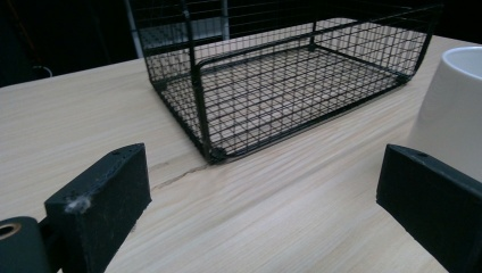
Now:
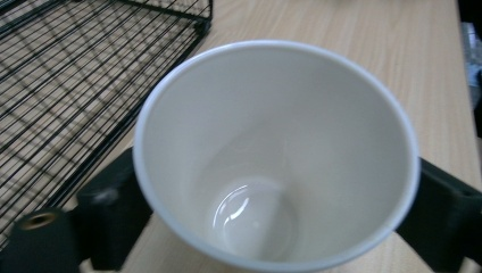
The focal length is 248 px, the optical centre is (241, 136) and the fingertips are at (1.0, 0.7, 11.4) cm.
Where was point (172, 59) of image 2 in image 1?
[365, 94]
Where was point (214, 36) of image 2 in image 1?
[409, 88]
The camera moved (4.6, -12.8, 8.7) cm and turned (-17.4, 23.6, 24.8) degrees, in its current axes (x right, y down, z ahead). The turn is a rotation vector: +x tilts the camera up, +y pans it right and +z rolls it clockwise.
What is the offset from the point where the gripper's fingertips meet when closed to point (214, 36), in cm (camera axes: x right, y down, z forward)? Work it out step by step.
Match in image 1: (409, 88)
Lens distortion: small
With the camera's turn undone = (409, 88) rotated by (17.4, -23.6, -24.8) degrees = (253, -29)
Parallax in y = -29 - 36 = -65 px
Pixels from centre = -29 - 136 = -165 px
Depth = (focal length * move down - pixels from centre * move ahead) / parallax = (248 * (-12.8) - (-165) * 8.7) / (-65) = (-3174.4 - (-1435.5)) / (-65) = -1738.9 / (-65) = 26.8 cm
Right of the camera = (x - centre x) * depth / focal length = (214 - 241) * 26.8 / 248 = -2.9 cm
Down from the camera = (y - centre y) * depth / focal length = (36 - 136) * 26.8 / 248 = -10.8 cm
Offset = (right, down, depth) - fingertips = (-2.9, -10.8, 26.8) - (1.0, 0.7, 11.4) = (-3.9, -11.5, 15.4) cm
Between the fingers? no
